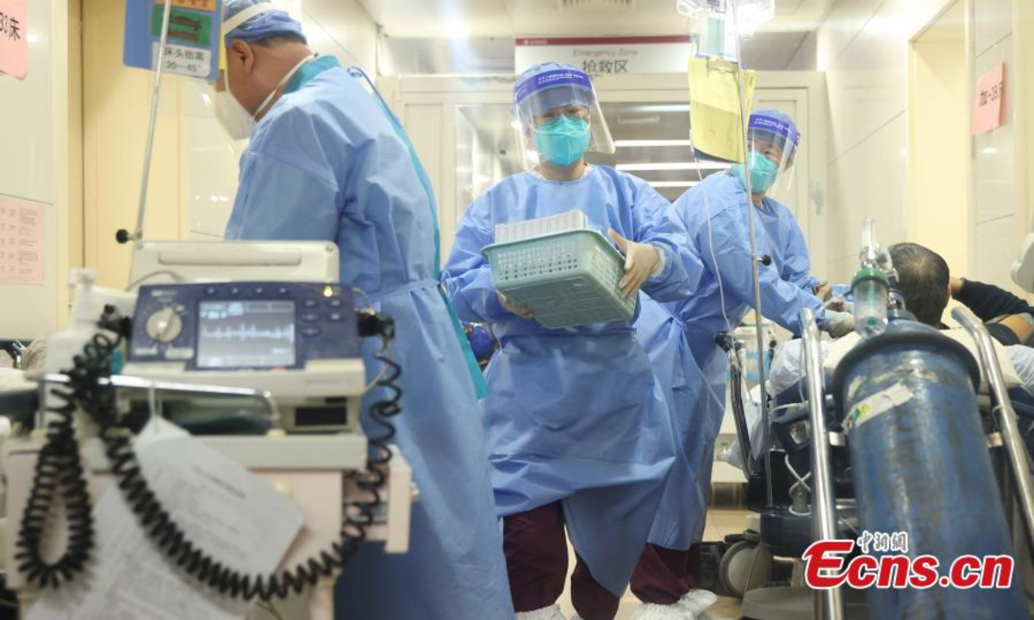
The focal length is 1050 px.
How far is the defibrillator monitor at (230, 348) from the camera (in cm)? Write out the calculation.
Endpoints: (124, 366), (363, 366)
True span ≈ 28.3 cm
Span in pixels = 363 - 124 = 239 px
Distance = focal length × true span / span in pixels = 1050 × 28.3 / 239 = 124.3 cm
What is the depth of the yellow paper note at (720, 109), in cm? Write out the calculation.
Endpoints: (722, 59), (711, 160)
True span ≈ 28.2 cm
Span in pixels = √((722 - 711)² + (160 - 59)²) = 102 px
Distance = focal length × true span / span in pixels = 1050 × 28.2 / 102 = 290.3 cm
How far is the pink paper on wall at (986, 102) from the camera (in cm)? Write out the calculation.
Endpoints: (992, 66), (986, 132)
True span ≈ 24.2 cm
Span in pixels = √((992 - 986)² + (132 - 66)²) = 66 px
Distance = focal length × true span / span in pixels = 1050 × 24.2 / 66 = 385.0 cm
